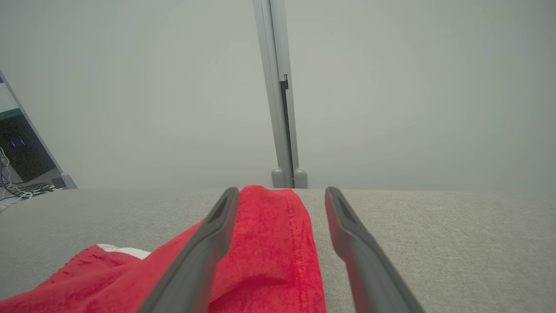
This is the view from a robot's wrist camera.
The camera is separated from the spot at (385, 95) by 0.498 meters.
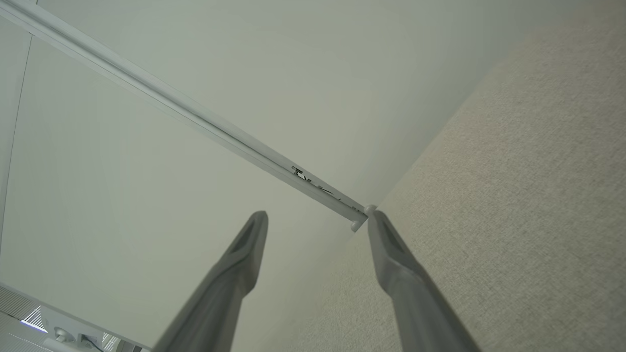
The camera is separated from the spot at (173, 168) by 0.749 meters.
